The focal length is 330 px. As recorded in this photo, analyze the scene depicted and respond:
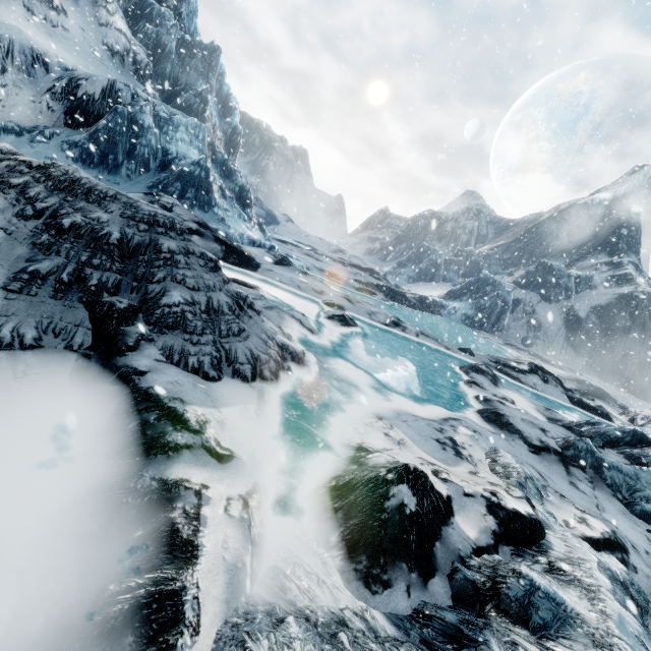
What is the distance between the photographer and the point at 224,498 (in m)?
2.31

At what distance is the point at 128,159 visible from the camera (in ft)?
49.6

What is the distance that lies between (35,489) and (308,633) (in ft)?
6.36

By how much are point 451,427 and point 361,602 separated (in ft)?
11.4

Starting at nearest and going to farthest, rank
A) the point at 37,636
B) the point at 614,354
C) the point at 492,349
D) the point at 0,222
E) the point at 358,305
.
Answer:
the point at 37,636 < the point at 0,222 < the point at 358,305 < the point at 492,349 < the point at 614,354

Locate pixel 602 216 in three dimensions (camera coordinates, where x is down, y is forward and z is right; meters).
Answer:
(-16.86, 50.19, 42.74)

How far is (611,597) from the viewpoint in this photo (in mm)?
2334

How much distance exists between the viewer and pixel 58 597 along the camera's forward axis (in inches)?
63.9

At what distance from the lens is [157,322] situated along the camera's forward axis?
3.77 metres

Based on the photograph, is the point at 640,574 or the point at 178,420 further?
the point at 640,574

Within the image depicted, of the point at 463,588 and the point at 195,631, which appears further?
the point at 463,588

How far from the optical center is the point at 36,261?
11.6ft

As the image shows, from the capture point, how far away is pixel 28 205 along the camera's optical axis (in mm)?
4062

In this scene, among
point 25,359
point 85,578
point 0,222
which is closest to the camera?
point 85,578

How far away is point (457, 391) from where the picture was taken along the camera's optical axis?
836 cm

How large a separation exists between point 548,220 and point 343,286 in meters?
50.4

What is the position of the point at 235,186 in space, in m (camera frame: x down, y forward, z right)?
(-8.50, 19.92, -5.51)

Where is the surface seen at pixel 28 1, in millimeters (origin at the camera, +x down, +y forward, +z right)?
(-18647, 18734, -17066)

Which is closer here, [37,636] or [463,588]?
[37,636]

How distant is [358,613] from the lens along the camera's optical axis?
192 cm

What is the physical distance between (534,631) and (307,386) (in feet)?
11.9

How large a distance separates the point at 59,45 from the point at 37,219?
969 inches

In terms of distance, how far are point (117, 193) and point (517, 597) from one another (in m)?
6.29
